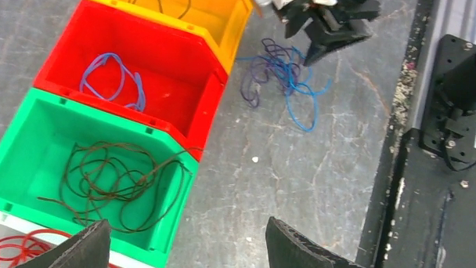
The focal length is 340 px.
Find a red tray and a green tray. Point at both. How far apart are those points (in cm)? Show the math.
Red tray: pixel (163, 52), depth ≈ 39.5 cm
Green tray: pixel (54, 123), depth ≈ 36.6 cm
Difference in the image plane ≈ 14.6 cm
Depth difference = 39.5 - 36.6 = 2.9 cm
Distance = √(difference in the image plane² + depth difference²) = √(14.6² + 2.9²) = 14.9 cm
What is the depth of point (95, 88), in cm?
41.6
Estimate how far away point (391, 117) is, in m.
0.458
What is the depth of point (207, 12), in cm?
47.0
